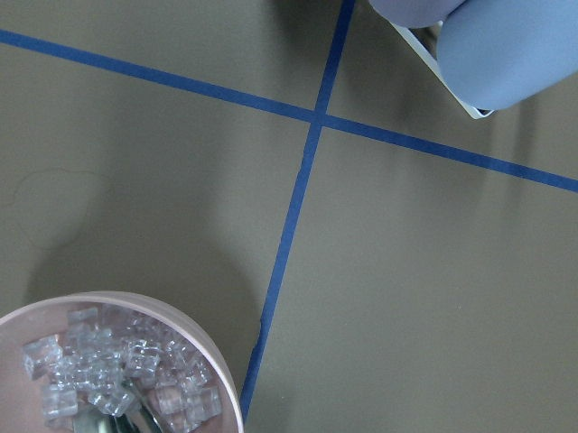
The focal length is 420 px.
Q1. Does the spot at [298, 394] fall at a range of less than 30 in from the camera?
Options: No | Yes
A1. Yes

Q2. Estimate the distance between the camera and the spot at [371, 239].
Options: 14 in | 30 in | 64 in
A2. 14 in

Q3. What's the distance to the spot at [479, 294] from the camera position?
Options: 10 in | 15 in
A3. 15 in

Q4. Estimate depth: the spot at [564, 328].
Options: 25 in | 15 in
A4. 15 in

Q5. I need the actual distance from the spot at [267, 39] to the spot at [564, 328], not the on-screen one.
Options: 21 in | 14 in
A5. 14 in

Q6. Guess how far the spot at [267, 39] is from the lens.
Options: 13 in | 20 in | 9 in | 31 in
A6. 13 in

